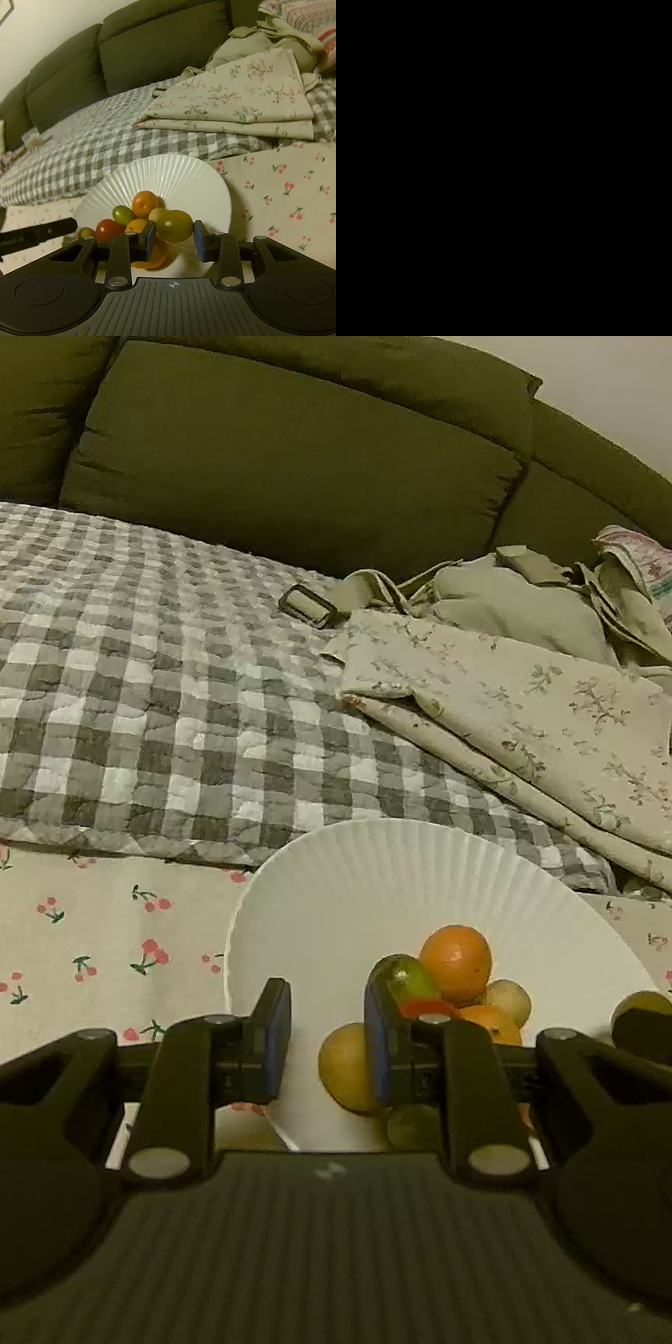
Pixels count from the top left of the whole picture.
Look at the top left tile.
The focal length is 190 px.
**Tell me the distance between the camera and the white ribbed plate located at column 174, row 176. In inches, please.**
9.9

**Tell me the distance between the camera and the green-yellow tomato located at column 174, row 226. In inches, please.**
5.1

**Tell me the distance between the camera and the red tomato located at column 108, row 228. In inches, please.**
8.0

